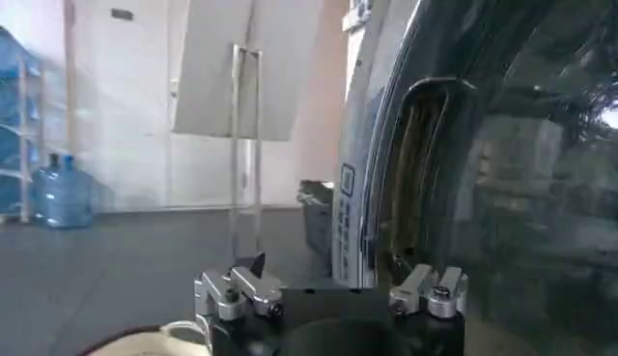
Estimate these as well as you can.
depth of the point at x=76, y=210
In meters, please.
2.25 metres.
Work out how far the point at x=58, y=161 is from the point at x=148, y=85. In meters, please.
0.90 metres.
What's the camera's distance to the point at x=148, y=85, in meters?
2.68 metres.
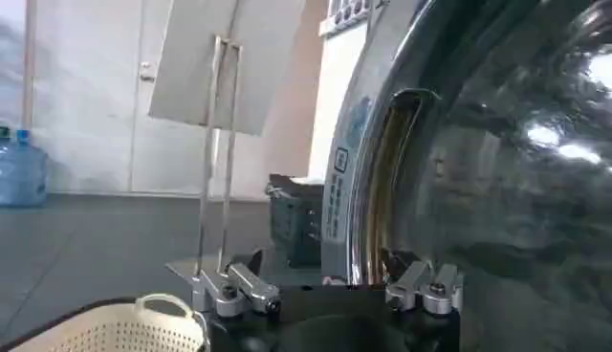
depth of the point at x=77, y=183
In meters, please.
2.53 metres.
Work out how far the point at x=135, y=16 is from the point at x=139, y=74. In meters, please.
0.46 metres.
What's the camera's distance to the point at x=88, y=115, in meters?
2.53 metres.
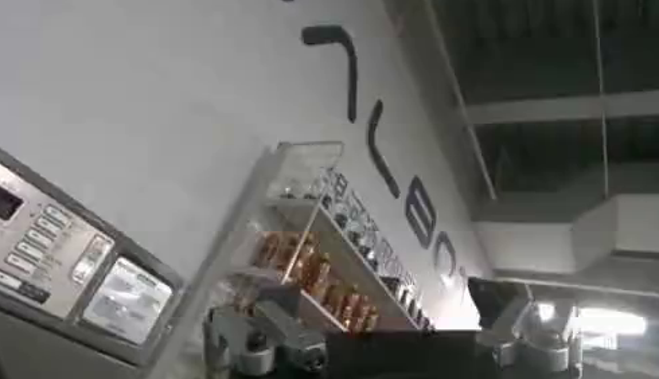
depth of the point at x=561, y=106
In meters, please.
3.41 metres.
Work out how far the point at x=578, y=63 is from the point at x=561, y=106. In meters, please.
0.39 metres.
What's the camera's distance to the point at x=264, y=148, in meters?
2.07 metres.
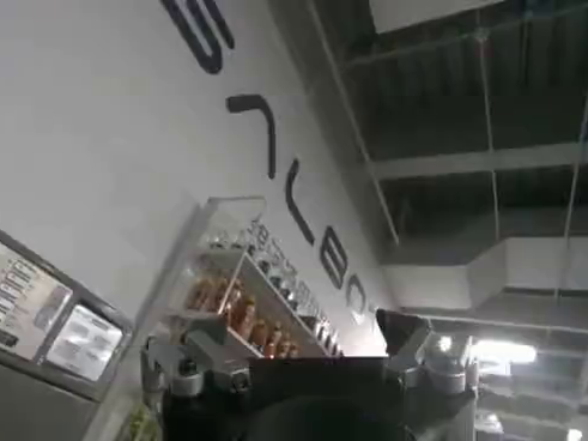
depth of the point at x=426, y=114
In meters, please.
4.04 metres.
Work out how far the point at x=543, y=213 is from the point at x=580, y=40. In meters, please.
1.78 metres.
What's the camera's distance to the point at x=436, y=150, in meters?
3.68 metres.
